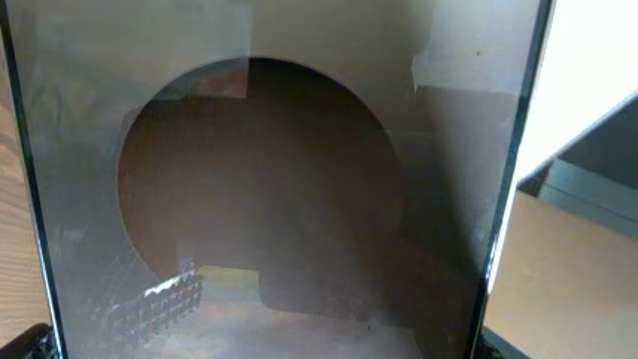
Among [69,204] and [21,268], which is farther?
[21,268]

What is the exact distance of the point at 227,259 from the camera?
0.261 ft

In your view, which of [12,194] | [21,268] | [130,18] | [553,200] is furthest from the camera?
[553,200]

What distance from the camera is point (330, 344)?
3.38 inches

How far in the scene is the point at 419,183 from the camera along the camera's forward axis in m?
0.077

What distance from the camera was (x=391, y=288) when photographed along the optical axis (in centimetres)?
8.2

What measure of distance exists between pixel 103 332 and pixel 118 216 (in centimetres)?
2.4

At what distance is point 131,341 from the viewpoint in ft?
0.275

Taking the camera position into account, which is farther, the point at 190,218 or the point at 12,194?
the point at 12,194

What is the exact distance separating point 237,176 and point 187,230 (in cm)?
1.3

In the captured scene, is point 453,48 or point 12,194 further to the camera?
point 12,194

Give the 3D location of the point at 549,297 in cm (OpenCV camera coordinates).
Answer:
(37.4, 19.4, 83.3)

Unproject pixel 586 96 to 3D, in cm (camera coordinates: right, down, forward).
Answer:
(30.0, -9.4, 58.1)

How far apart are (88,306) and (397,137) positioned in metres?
0.060

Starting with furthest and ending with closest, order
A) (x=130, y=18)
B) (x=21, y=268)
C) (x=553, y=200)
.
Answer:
(x=553, y=200) → (x=21, y=268) → (x=130, y=18)

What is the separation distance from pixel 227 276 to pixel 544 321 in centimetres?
86.0

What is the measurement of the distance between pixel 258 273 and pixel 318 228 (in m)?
0.013

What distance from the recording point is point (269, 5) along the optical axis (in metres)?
0.066

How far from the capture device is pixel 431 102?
73mm

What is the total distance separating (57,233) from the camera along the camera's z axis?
0.247ft

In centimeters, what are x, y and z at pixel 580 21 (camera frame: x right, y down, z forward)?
(24.5, -14.9, 48.4)

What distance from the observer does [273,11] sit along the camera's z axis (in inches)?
2.59

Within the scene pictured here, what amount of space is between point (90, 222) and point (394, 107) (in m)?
0.051
